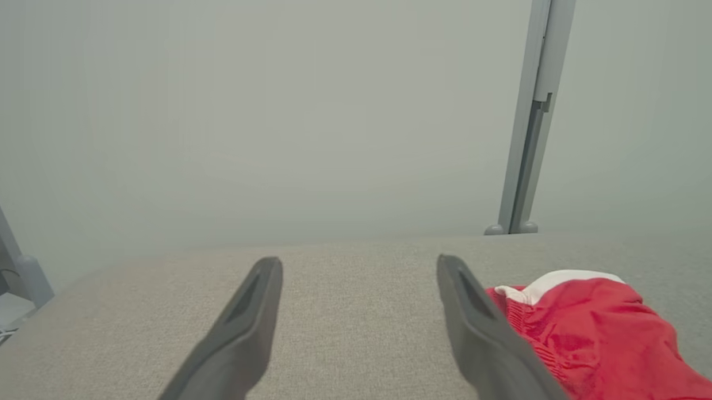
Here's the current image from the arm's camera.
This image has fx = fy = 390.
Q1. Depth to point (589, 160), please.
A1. ~78.5 cm

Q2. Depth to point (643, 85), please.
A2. ~73.0 cm

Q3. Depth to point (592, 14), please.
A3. ~68.4 cm

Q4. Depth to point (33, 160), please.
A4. ~71.0 cm

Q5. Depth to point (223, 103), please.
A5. ~70.2 cm

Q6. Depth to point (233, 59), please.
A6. ~67.9 cm

